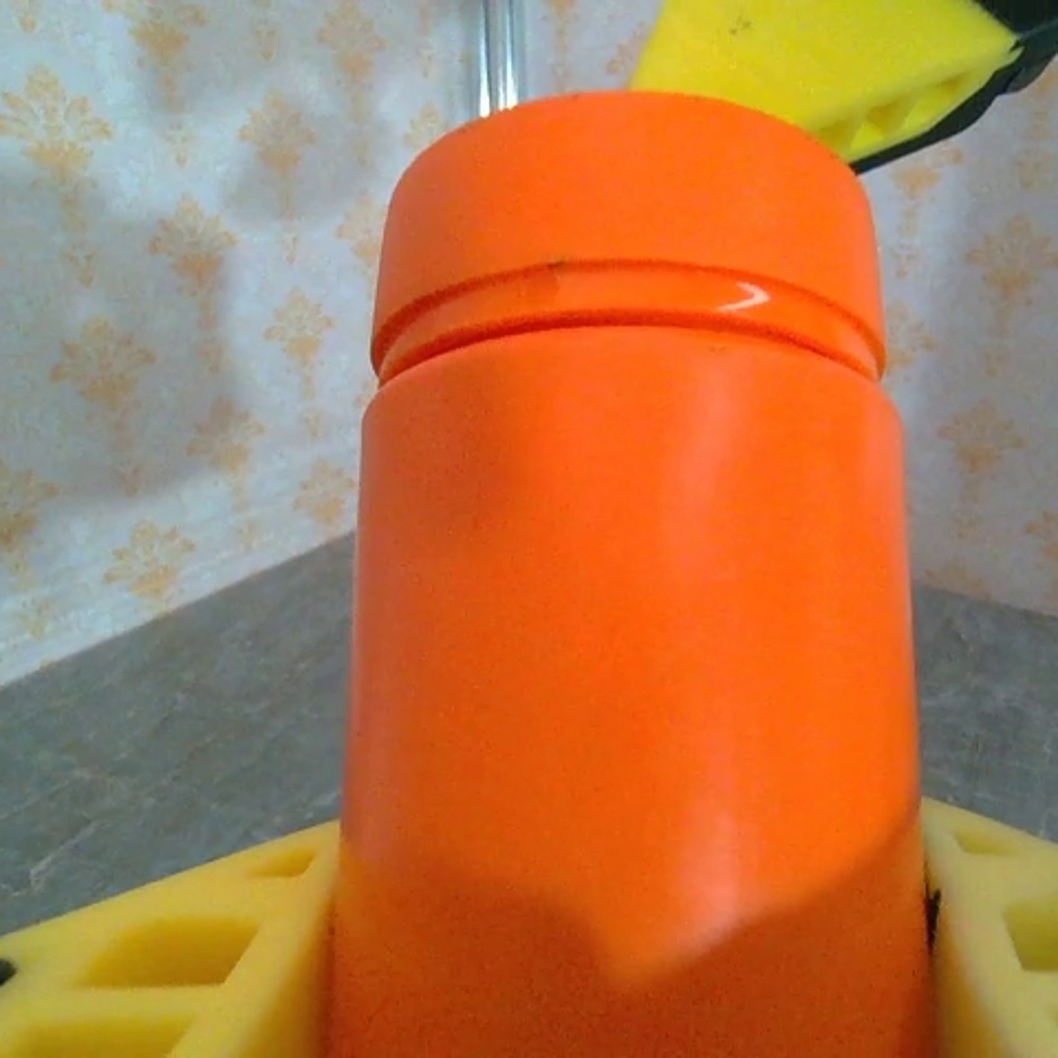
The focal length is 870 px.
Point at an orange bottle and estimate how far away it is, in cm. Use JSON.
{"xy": [631, 825], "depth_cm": 5.9}
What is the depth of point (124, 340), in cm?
50.2
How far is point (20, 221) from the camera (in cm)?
44.3
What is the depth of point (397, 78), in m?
0.632
